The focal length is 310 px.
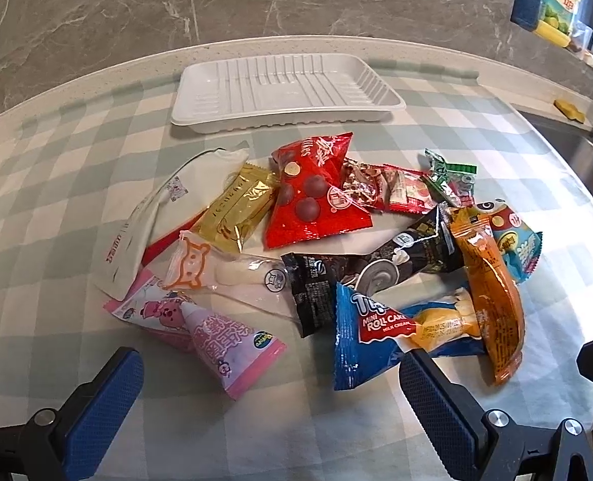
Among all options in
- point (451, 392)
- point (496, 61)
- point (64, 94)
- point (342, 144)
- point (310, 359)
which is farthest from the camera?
point (496, 61)

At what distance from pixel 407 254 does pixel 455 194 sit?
12.5 cm

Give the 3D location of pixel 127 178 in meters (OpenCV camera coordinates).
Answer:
(-0.195, -0.076, 0.323)

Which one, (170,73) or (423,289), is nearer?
(423,289)

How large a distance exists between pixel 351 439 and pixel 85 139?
51.4cm

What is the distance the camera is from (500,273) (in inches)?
7.99

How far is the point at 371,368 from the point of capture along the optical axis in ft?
0.574

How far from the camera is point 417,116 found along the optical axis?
1.409 feet

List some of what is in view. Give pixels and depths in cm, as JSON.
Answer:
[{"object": "white tray", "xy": [285, 85], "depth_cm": 47.5}]

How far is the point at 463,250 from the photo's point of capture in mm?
226

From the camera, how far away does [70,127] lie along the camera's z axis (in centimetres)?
42.6

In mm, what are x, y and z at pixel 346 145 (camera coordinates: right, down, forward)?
(51, -98, 307)

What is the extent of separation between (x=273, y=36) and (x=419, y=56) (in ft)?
0.990

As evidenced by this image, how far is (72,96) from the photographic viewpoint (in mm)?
414

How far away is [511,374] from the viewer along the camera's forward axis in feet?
0.625

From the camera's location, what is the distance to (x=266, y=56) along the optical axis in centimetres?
48.9

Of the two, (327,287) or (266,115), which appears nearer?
(327,287)

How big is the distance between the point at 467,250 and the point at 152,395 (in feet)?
0.854
